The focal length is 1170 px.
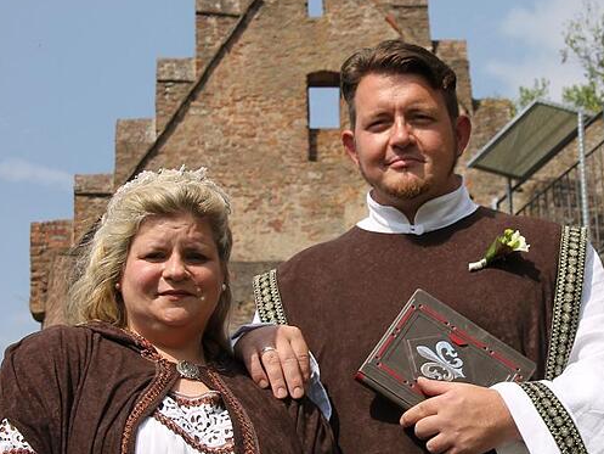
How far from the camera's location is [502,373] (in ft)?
10.7

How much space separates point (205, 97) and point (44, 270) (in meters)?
3.06

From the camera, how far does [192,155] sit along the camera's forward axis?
1370 cm

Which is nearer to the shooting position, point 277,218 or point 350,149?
point 350,149

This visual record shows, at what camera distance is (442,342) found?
10.8 feet

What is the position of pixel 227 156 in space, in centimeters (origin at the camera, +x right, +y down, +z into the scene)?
(-87, -83, 1372)

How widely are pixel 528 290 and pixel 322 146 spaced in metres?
10.5

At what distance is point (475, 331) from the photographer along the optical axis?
131 inches

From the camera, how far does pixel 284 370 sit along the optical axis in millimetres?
3219

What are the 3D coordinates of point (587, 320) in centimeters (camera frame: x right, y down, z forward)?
(83, 27, 339)

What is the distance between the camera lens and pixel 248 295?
9.60m

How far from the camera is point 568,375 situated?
3248 millimetres

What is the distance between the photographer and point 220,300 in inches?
135

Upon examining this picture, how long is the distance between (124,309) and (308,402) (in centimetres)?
58

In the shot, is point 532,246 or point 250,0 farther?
point 250,0

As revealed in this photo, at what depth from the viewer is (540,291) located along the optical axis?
3.49 m

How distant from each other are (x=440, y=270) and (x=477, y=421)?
1.95 feet

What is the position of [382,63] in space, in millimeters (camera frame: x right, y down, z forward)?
(245, -497, 3560)

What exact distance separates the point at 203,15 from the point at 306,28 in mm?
1284

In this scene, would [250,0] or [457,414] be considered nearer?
[457,414]

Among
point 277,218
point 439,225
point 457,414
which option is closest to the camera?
point 457,414

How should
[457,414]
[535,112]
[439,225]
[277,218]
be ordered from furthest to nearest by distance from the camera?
1. [277,218]
2. [535,112]
3. [439,225]
4. [457,414]

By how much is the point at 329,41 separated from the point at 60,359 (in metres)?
11.5
